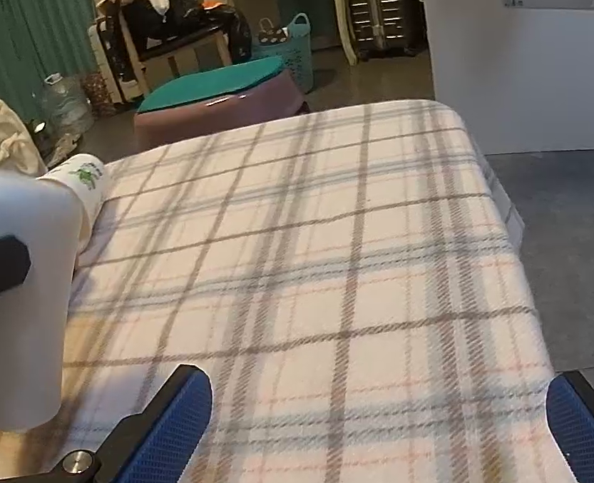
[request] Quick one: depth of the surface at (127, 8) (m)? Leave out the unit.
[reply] 1.54
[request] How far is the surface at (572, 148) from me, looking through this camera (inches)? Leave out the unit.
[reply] 43
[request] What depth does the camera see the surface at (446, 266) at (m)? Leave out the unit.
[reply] 0.21
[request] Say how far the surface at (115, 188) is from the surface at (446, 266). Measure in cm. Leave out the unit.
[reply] 32
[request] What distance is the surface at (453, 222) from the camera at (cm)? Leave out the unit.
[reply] 23
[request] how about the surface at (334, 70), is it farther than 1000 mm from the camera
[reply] Yes.
